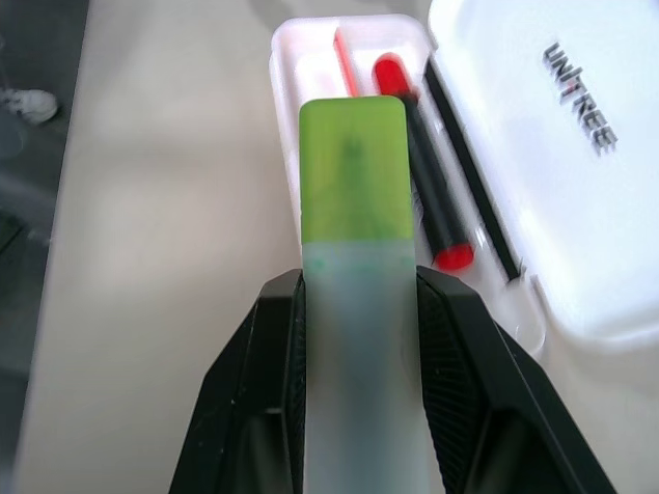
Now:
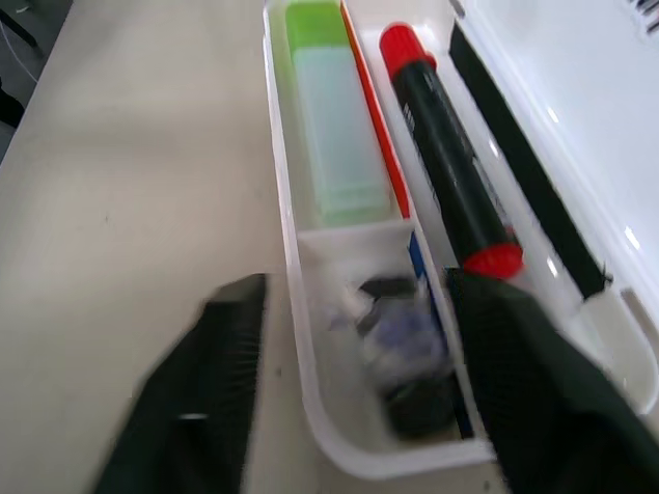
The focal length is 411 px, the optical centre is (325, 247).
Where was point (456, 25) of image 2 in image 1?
[430, 57]
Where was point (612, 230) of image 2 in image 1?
[527, 227]
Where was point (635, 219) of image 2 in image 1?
[542, 219]
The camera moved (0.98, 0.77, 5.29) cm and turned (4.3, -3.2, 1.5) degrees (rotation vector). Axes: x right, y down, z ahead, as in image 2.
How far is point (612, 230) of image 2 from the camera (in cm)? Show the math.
Match in image 1: (527, 227)
Lens distortion: small
Without the rotation = (527, 227) rotated by (-4.3, 3.2, -1.5) degrees = (556, 252)
Disparity in x = 556 - 612 = -56 px
Pixels from centre = 556 - 325 = 231 px
Depth = (focal length * move right - pixels from centre * move ahead) / disparity = (411 * 0.98 - 231 * 5.29) / (-56) = (402.78 - 1221.99) / (-56) = -819.21 / (-56) = 14.6 cm
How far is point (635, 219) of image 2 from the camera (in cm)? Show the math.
Match in image 1: (542, 219)
Lens distortion: small
Without the rotation = (542, 219) rotated by (-4.3, 3.2, -1.5) degrees = (571, 243)
Disparity in x = 571 - 635 = -64 px
Pixels from centre = 571 - 325 = 246 px
Depth = (focal length * move right - pixels from centre * move ahead) / disparity = (411 * 0.98 - 246 * 5.29) / (-64) = (402.78 - 1301.34) / (-64) = -898.56 / (-64) = 14.0 cm
